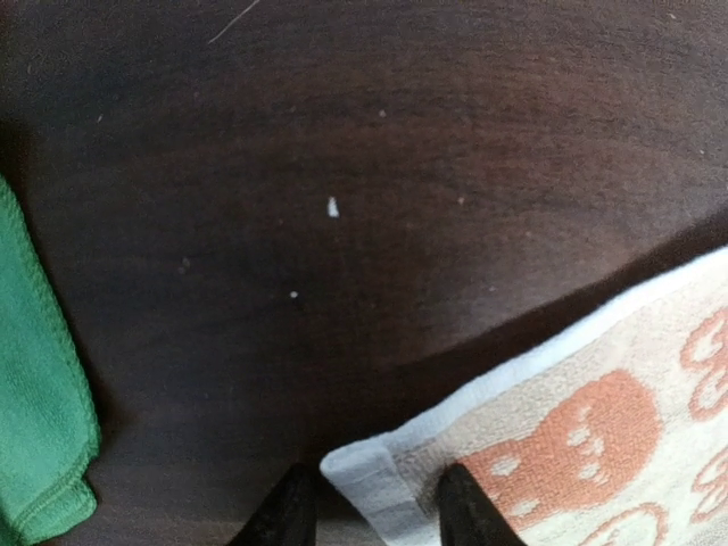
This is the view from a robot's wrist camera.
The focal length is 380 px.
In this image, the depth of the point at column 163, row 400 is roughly 91 millimetres.
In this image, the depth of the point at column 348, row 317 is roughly 87 millimetres.
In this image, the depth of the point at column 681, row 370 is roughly 86 millimetres.
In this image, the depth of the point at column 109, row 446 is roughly 95 millimetres.
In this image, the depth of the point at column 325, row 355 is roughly 89 millimetres.
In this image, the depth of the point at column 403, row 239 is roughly 85 millimetres.
